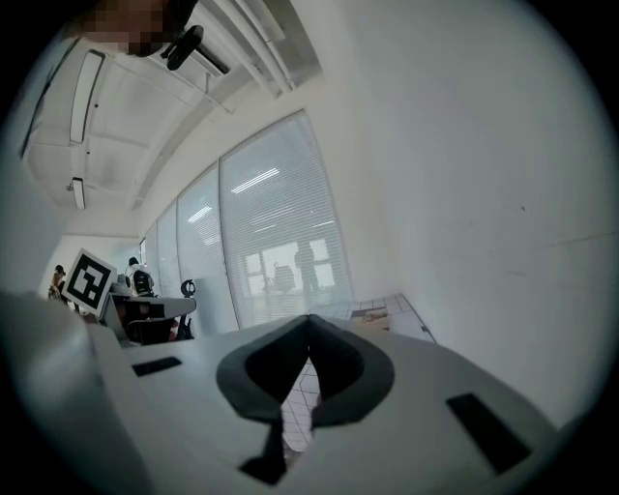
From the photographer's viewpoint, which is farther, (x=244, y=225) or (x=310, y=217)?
(x=244, y=225)

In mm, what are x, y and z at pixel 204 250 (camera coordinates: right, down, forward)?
(-1109, 63, 1348)

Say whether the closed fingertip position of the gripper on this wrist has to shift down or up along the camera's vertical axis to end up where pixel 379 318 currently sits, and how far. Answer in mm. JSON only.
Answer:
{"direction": "down", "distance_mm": 244}

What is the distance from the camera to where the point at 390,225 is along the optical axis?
0.76 m

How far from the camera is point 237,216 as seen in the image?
3.910 feet

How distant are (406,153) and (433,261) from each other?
306mm

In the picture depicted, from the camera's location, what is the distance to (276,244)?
3.469 feet

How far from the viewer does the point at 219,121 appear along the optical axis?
1.38m

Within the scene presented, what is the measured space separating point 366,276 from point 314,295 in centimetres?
35.8

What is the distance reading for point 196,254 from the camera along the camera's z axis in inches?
55.18

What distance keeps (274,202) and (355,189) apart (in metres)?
0.59

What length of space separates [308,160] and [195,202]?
1.43 metres

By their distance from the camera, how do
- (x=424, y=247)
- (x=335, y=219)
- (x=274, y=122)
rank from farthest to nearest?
(x=274, y=122)
(x=335, y=219)
(x=424, y=247)

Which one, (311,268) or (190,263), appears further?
(190,263)

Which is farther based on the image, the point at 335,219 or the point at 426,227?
the point at 335,219

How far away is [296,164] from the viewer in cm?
101.2

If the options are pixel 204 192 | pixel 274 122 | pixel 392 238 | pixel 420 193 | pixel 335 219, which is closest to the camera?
pixel 420 193

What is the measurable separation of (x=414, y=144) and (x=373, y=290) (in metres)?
0.76

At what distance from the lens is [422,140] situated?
8.90 inches

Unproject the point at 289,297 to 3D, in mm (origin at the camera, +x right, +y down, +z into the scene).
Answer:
(-144, 378, 1013)

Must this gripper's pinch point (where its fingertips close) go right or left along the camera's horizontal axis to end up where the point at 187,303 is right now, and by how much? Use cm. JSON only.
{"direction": "left", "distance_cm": 17.5}

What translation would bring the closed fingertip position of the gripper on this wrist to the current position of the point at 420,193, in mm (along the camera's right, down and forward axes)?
(302, -190, 216)

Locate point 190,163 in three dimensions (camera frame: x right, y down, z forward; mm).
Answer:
(-1668, -1134, 1540)

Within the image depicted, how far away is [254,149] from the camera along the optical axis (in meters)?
1.16

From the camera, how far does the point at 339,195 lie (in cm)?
88.7

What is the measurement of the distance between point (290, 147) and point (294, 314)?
1.29 m

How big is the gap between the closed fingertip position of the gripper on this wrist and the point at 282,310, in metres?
1.04
